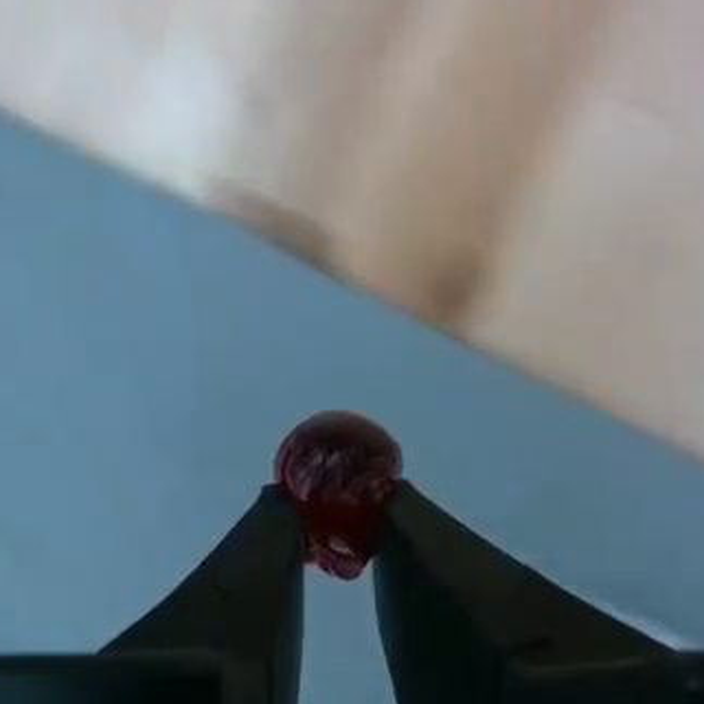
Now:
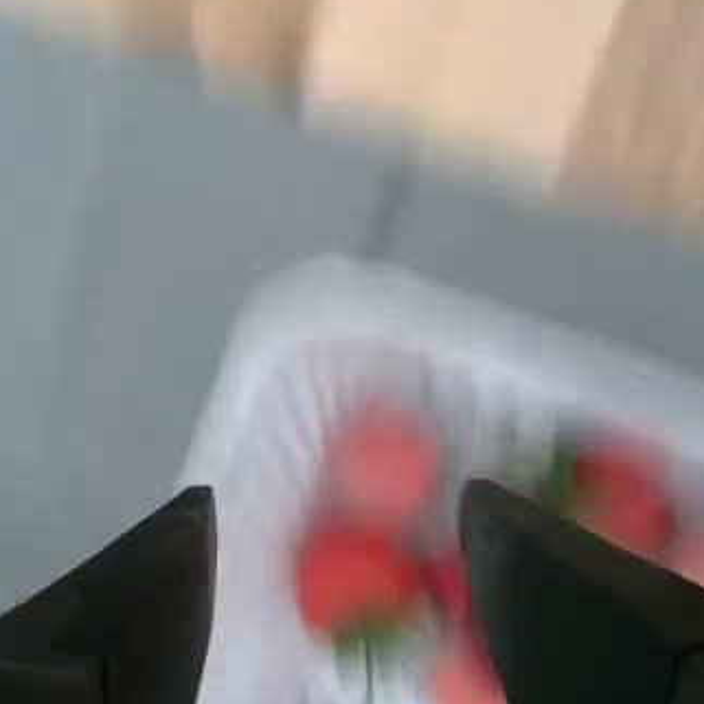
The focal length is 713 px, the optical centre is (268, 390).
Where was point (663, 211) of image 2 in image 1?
out of view
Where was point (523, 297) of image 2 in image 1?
[670, 569]
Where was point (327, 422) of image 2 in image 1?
hidden
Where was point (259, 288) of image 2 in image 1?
hidden
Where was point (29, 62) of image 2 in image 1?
[62, 230]
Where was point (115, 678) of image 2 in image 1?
on the gripper
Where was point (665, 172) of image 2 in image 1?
out of view
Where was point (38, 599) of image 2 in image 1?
on the gripper
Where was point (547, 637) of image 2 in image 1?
on the gripper
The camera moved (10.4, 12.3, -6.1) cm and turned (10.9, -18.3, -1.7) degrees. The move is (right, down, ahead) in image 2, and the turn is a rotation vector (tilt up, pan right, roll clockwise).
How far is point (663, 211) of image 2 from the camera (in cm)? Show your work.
Same point in image 1: out of view, so can't triangulate
Depth by eye ≈ 20.0 cm
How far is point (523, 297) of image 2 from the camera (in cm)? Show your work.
Same point in image 1: (670, 569)
Lens distortion: small
Corrected for the turn = (670, 569) rotated by (-10.9, 18.3, 1.7) degrees = (1103, 829)
Parallax in x = 1103 − 523 = 580 px
Pixels from centre = 1103 − 268 = 835 px
Depth = (focal length × move right − pixels from centre × move ahead) ÷ parallax = (713 × 10.4 − 835 × (-6.1)) ÷ 580 = (7415.2 − (-5093.5)) ÷ 580 = 12508.7 ÷ 580 = 21.6 cm
